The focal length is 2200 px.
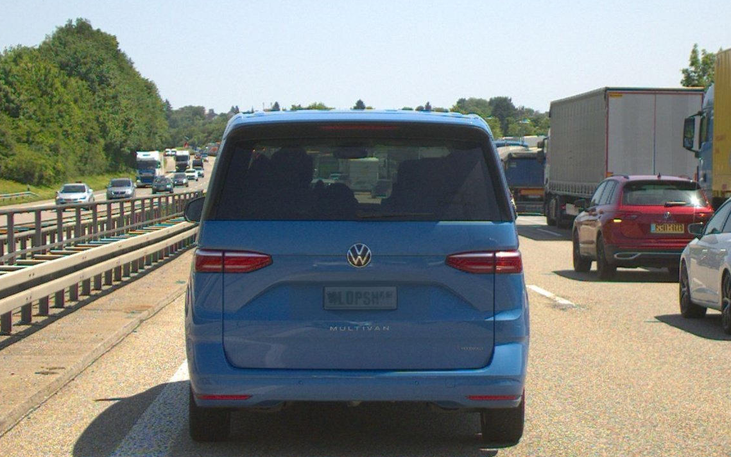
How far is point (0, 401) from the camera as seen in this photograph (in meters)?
13.7

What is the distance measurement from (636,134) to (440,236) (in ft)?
150

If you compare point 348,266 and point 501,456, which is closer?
point 348,266

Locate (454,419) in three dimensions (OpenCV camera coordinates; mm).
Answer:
(480, 1027, 11930)

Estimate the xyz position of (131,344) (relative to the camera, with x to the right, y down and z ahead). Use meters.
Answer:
(-2.04, 1.00, 19.20)

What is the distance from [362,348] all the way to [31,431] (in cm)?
248

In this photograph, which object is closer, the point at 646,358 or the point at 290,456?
the point at 290,456

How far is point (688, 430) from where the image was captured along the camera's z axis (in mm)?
13193

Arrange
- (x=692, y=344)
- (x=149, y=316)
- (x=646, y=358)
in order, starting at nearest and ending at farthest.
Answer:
(x=646, y=358), (x=692, y=344), (x=149, y=316)

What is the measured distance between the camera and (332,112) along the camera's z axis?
11972mm

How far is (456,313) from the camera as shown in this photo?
450 inches

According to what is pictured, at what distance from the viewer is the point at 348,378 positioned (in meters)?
11.4

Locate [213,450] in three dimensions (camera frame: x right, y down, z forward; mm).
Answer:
(-830, 1201, 12008)

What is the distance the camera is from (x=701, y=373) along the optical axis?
1707 cm

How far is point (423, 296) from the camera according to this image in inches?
444

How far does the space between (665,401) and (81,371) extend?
4.22m

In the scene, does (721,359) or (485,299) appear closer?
(485,299)

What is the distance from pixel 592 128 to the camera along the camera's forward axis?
208 ft

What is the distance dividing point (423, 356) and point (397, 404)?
29 cm

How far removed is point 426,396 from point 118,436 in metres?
2.23

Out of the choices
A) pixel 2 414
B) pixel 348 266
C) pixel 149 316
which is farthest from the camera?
pixel 149 316

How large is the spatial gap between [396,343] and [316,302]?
1.52 feet

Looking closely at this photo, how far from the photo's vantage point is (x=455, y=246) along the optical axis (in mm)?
11404
